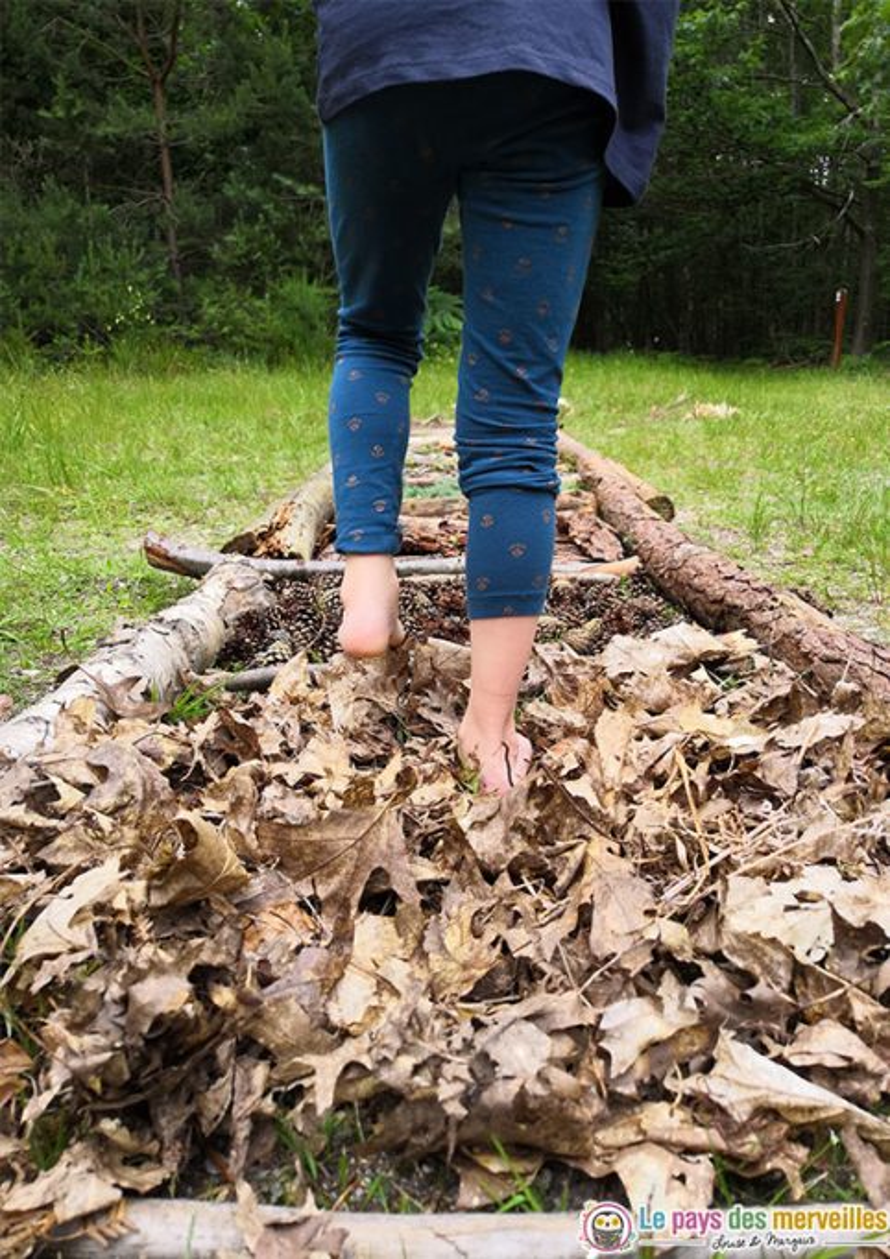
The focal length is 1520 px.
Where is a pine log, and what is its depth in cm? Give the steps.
Pixel: (316, 567)
Edge pixels: (146, 556), (623, 571)
Size in the image = sqrt((623 - 146)**2 + (571 - 556)**2) = 477 px
True size ~ 57.6 cm
Depth = focal length * true size / size in the image = 1520 * 57.6 / 477 = 183.5 cm
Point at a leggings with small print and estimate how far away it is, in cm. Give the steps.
Pixel: (505, 303)
Edge pixels: (468, 613), (471, 78)
Size in the image = sqrt((471 - 468)**2 + (613 - 78)**2) = 535 px
True size ~ 41.0 cm
Depth = focal length * true size / size in the image = 1520 * 41.0 / 535 = 116.5 cm
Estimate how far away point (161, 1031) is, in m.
0.902
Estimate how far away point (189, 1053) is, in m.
0.913
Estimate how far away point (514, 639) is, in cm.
116.1
